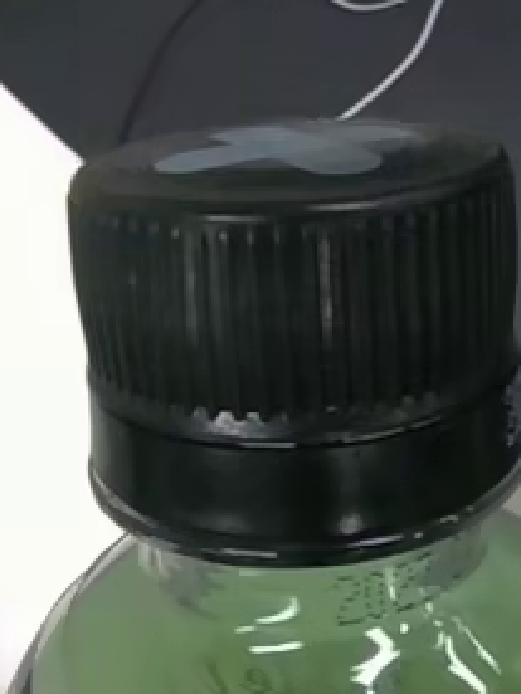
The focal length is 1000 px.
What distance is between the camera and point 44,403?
56.2 centimetres

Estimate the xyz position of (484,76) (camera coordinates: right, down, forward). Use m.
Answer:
(0.325, -0.389, 1.454)

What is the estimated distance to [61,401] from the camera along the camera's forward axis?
22.06 inches

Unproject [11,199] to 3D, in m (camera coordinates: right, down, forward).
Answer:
(-0.148, -0.086, 0.620)

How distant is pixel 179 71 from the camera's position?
5.150 ft

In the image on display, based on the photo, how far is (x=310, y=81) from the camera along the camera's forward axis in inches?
59.56

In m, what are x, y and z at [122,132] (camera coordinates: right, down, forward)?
(-0.204, -0.317, 1.547)

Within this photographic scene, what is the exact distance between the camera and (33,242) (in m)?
0.605

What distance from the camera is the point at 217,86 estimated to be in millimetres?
1544

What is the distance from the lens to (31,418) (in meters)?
0.560

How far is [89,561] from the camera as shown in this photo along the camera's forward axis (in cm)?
52.1

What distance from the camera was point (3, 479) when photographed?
0.550m
